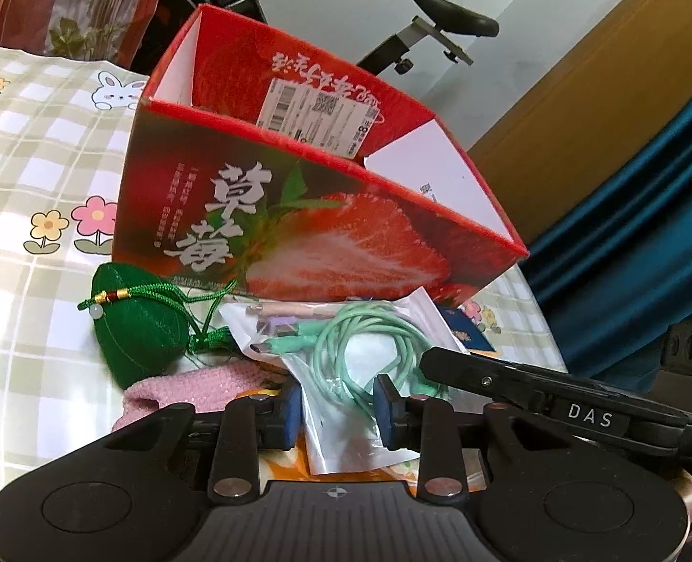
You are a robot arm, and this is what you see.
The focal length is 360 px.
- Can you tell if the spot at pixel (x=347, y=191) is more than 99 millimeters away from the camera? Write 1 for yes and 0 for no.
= 1
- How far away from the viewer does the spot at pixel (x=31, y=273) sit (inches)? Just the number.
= 6.4
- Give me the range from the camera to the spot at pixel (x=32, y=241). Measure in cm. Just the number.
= 17.1
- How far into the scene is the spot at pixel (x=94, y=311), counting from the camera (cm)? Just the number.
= 14.6
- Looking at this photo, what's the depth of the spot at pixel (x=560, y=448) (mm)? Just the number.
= 69
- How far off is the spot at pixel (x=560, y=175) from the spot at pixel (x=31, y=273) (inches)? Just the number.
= 37.0
